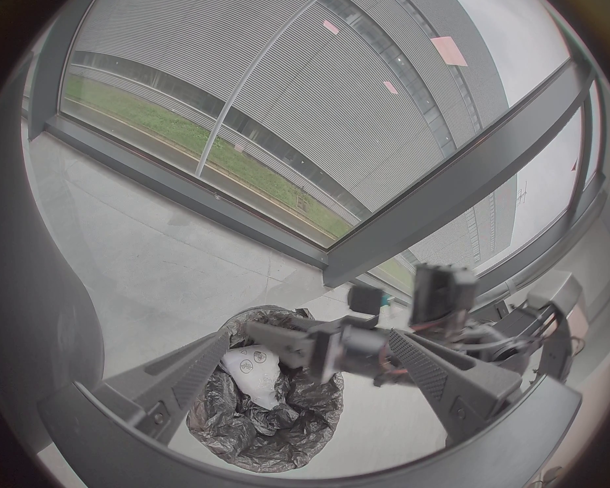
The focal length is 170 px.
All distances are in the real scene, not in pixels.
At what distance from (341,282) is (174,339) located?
0.610m

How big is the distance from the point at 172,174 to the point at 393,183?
748 millimetres

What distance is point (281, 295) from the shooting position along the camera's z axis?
1.830 ft

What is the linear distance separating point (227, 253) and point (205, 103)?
43.9 cm

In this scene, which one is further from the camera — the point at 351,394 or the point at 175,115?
the point at 351,394

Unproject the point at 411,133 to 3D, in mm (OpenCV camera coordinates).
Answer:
(316, -330, 404)

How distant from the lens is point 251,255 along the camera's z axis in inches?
22.29

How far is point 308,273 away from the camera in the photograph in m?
0.706

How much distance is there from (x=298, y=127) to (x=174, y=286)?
1.708ft

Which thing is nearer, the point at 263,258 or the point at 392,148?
the point at 392,148

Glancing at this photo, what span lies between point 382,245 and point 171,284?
0.647 meters

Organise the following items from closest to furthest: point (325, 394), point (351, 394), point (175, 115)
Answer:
point (325, 394) → point (175, 115) → point (351, 394)

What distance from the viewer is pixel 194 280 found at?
397 millimetres

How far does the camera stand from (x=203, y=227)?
19.42 inches

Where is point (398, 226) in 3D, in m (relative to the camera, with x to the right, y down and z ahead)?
(0.323, -0.062, 0.541)

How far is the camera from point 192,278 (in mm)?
396

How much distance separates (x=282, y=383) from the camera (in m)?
0.259

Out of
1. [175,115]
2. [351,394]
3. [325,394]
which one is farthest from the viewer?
[351,394]

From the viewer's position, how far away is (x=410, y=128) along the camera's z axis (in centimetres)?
39.4

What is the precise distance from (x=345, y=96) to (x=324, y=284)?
671 mm

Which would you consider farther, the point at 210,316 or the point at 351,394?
the point at 351,394

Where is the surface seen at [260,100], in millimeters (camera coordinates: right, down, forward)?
(-113, -366, 352)

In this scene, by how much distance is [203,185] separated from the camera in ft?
1.669
